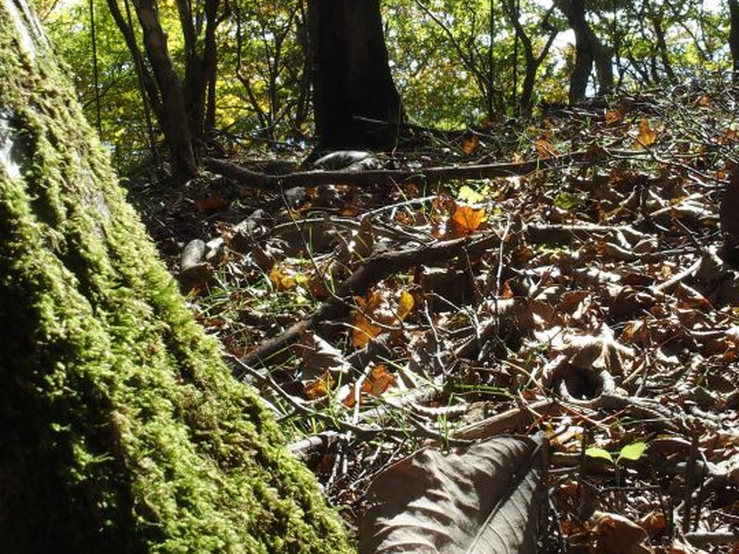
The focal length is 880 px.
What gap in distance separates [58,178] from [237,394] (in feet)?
1.56

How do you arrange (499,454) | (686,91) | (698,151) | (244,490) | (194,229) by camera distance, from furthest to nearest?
(686,91) → (194,229) → (698,151) → (499,454) → (244,490)

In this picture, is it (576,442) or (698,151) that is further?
(698,151)

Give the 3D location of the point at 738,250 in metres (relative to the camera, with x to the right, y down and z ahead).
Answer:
(1.25, -0.09, 2.90)

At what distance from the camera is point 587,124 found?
5.53 meters

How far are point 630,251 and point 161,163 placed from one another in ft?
15.2

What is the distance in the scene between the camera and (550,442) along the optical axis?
6.41 ft

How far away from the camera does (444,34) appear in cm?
2142

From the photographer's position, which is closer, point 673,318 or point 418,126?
point 673,318

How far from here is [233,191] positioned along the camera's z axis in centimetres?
538

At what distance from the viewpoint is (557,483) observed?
5.91 ft

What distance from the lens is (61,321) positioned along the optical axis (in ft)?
3.55

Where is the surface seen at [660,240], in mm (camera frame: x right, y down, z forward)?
(1080, -135, 3205)

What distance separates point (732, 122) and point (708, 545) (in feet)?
11.4

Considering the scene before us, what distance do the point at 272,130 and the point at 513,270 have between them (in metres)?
7.75

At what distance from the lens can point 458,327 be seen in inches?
111

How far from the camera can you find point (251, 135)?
9.87 meters

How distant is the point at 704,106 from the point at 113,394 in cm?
489

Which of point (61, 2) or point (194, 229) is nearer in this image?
point (194, 229)

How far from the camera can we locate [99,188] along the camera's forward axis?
135cm

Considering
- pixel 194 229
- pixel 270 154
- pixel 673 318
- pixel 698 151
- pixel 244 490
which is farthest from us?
pixel 270 154

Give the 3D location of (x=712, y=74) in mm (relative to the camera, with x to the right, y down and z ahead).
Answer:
(2635, -1555, 6557)

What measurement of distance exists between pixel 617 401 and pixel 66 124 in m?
1.38
